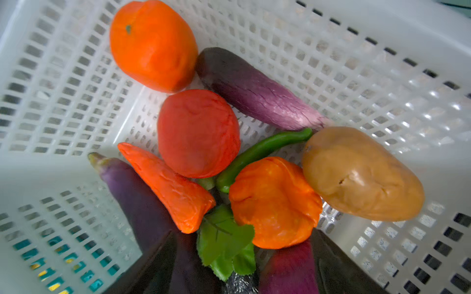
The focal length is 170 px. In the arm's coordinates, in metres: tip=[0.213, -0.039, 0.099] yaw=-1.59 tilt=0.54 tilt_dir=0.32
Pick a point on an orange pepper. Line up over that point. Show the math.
Orange pepper: at (275, 202)
Where the gripper would land: (246, 220)
Offset right in the picture: about 0.021 m
Offset up in the picture: about 0.012 m
Picture right, in the arm's axes = (cos(yaw), sin(yaw)) = (cos(-1.59), sin(-1.59)) = (-0.019, -1.000)
Picture up, in the arm's axes = (-sin(yaw), cos(yaw)) = (1.000, -0.019)
Move = offset right * picture right + offset up * picture up = 0.021 * (-0.019, -1.000) + 0.012 * (1.000, -0.019) = (0.012, -0.021) m
Target = tip + move = (0.213, -0.039) + (0.012, -0.021) = (0.225, -0.060) m
Length of the move = sqrt(0.012^2 + (-0.021)^2) = 0.024 m
Already lined up (within 0.02 m)? 0.024 >= 0.02, so no
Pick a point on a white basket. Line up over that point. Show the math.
White basket: at (375, 60)
Where the gripper would land: (246, 220)
Offset right in the picture: about 0.076 m
Offset up in the picture: about 0.094 m
Picture right, in the arm's axes = (cos(yaw), sin(yaw)) = (cos(-1.59), sin(-1.59)) = (-0.019, -1.000)
Picture up, in the arm's axes = (-sin(yaw), cos(yaw)) = (1.000, -0.019)
Move = offset right * picture right + offset up * picture up = 0.076 * (-0.019, -1.000) + 0.094 * (1.000, -0.019) = (0.093, -0.078) m
Target = tip + move = (0.213, -0.039) + (0.093, -0.078) = (0.306, -0.117) m
Length of the move = sqrt(0.093^2 + (-0.078)^2) = 0.121 m
Already lined up (within 0.02 m)? 0.121 >= 0.02, so no
